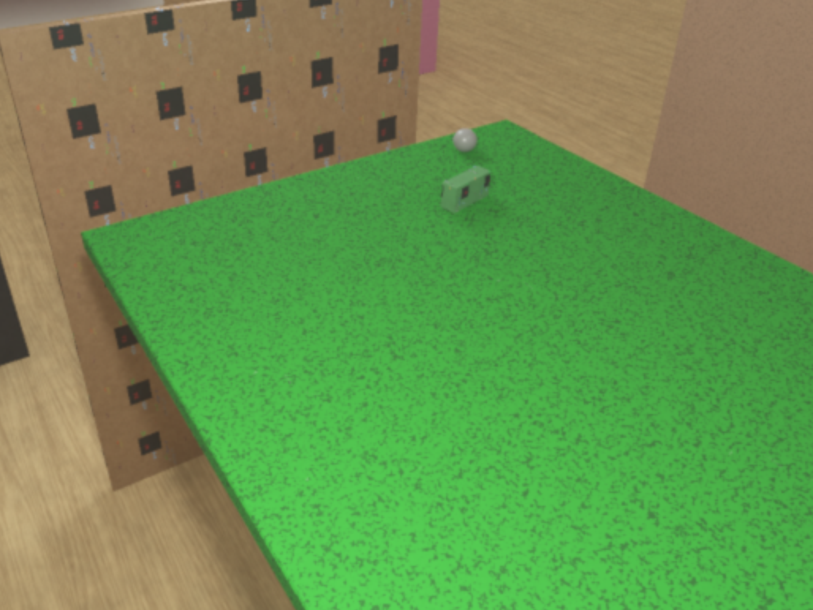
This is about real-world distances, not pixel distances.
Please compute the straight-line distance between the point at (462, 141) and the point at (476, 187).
16.4 cm
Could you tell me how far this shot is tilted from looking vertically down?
54°
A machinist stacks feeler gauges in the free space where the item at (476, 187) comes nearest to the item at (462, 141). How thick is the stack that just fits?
12.1 cm
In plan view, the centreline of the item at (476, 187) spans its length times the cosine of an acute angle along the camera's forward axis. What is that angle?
41°
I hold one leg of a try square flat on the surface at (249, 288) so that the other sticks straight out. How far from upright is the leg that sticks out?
0°
